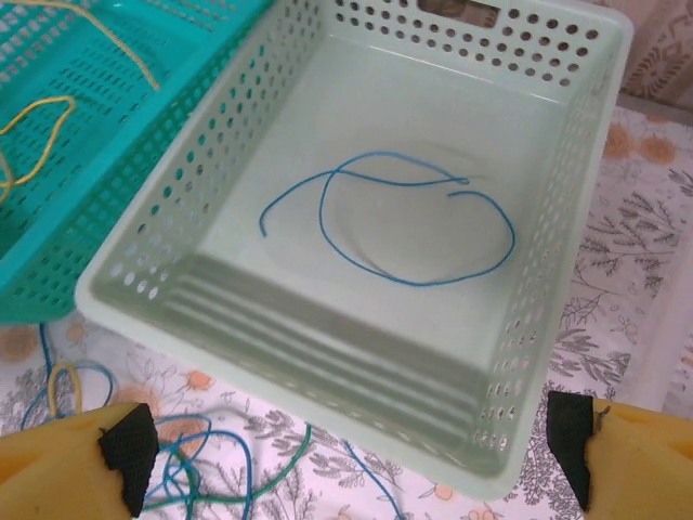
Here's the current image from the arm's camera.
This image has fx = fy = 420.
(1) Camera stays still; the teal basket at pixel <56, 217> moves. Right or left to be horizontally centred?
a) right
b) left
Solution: a
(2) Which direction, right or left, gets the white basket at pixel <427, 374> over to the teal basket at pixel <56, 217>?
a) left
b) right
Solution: a
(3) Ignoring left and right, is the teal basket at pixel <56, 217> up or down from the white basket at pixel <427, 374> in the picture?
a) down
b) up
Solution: b
